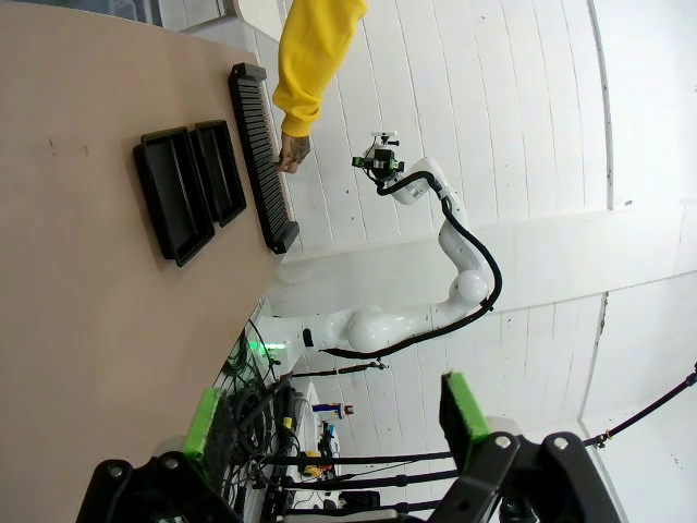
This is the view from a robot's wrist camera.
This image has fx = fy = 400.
Q1. Range to the spot at 73,424? (in meters)
A1. around 0.30 meters

Q2. Give the depth of the spot at 414,372 relative to the camera. (in meters)
A2. around 2.53 meters

Q3. Tell me how far into the scene the spot at 315,248 sits, measured from the camera. (in meters)
A3. around 2.27 meters

Q4. Determine the additional camera distance of the spot at 538,279 over the spot at 540,93. (in meters)
A4. around 0.33 meters

Q5. What's the camera's distance to the spot at 457,362? (in meters)
A5. around 2.47 meters

Q6. Estimate depth: the spot at 286,429. (in meters)
A6. around 1.18 meters

Q7. How far is it from the spot at 540,93 over to the spot at 457,362? (in meters)
A7. around 1.73 meters

